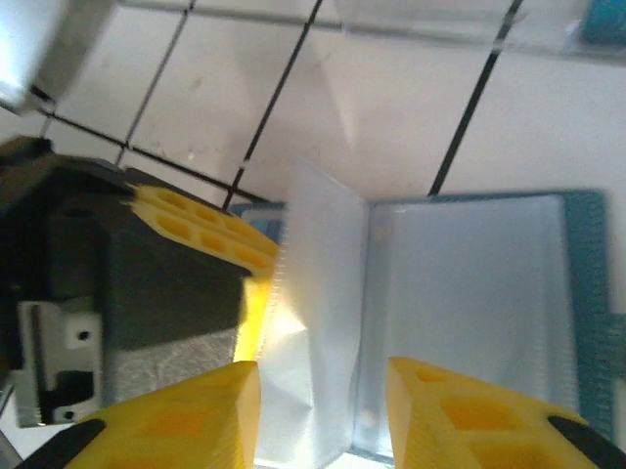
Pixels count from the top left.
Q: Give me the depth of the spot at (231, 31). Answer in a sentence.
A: The z-distance from the camera to the spot at (231, 31) is 23.3 cm.
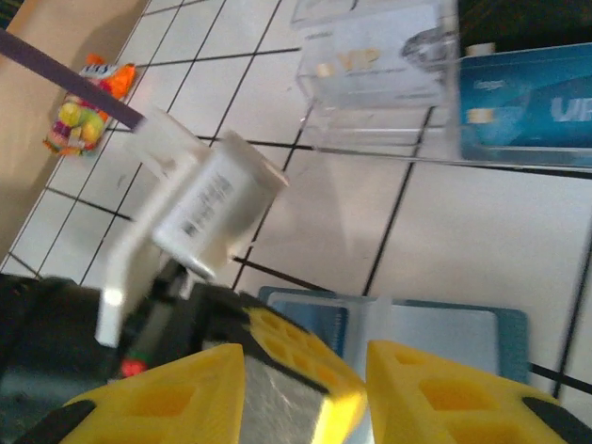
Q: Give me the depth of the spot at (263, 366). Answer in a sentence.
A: The z-distance from the camera to the spot at (263, 366) is 12.3 cm.
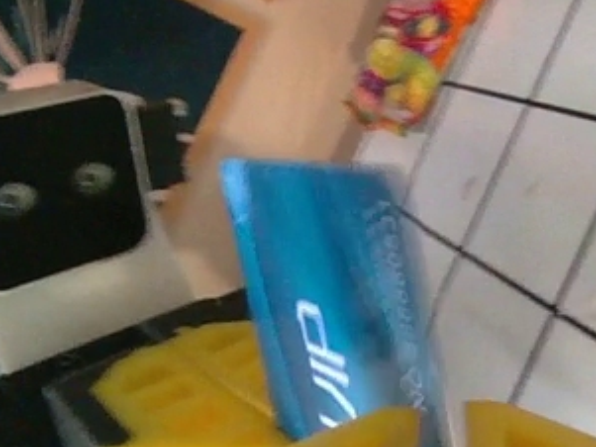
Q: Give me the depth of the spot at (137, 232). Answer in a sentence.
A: The z-distance from the camera to the spot at (137, 232) is 20.8 cm.
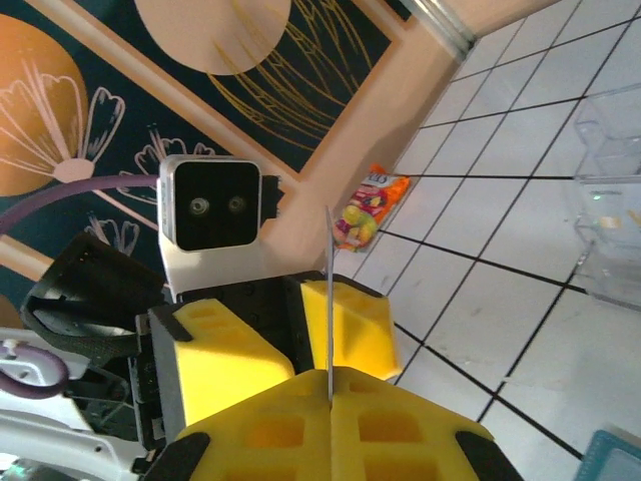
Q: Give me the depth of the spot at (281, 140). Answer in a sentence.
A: The z-distance from the camera to the spot at (281, 140) is 70.1 cm.
